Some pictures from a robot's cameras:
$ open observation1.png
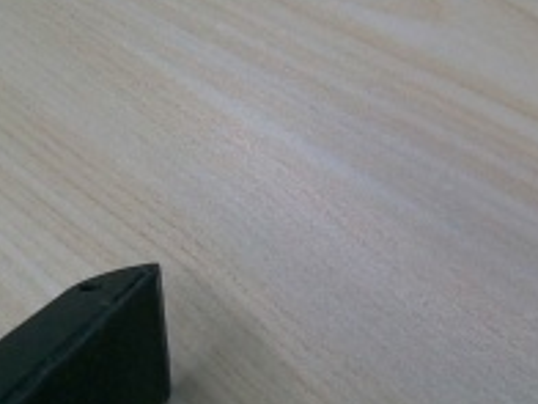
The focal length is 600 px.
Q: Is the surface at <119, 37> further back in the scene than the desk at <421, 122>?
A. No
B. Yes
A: B.
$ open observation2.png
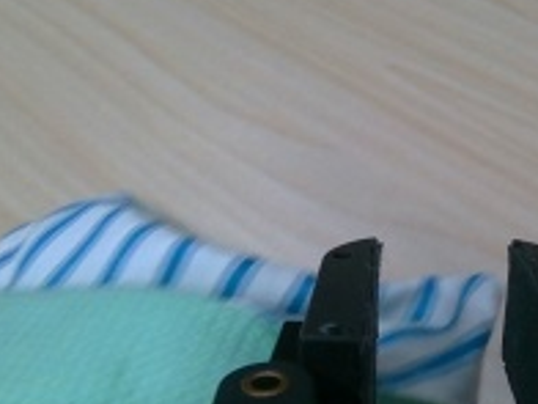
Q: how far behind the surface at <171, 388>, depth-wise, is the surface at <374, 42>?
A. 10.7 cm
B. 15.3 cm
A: A.
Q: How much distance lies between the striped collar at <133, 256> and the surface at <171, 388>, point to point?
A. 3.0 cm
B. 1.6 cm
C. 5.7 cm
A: C.
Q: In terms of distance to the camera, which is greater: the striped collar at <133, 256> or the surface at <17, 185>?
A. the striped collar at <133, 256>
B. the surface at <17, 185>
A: B.
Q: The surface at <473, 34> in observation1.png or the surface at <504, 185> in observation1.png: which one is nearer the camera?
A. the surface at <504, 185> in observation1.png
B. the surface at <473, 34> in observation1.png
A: A.
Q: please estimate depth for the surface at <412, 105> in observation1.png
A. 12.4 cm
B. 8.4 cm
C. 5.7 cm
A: A.
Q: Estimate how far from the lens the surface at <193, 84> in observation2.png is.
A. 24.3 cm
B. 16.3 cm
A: A.
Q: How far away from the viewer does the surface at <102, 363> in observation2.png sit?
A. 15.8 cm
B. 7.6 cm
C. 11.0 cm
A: A.
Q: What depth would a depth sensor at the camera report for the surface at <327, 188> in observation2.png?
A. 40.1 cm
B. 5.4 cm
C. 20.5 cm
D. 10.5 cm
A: C.
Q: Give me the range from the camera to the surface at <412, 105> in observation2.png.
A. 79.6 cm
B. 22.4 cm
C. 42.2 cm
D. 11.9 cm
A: B.
